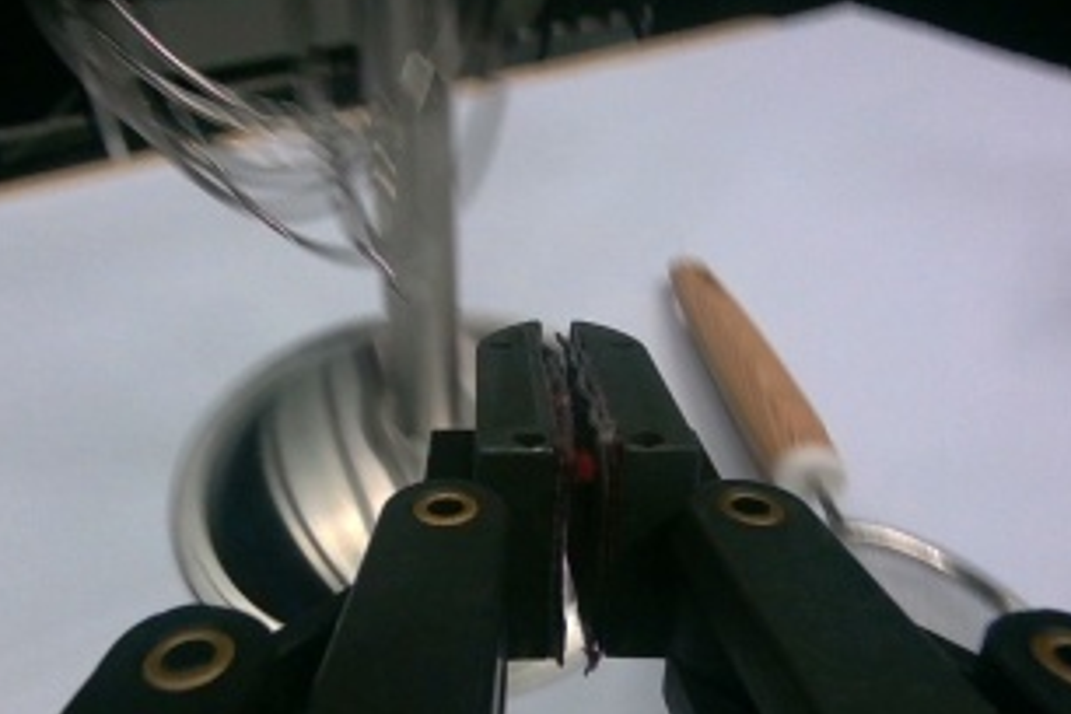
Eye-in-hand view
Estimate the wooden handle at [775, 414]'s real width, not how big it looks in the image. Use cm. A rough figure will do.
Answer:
Best guess: 2 centimetres.
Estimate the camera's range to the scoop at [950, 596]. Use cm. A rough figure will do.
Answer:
I'd estimate 19 centimetres.
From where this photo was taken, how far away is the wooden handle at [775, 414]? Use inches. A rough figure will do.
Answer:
That's 9 inches.
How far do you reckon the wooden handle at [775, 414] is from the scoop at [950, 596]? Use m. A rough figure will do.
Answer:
Somewhere around 0.06 metres.
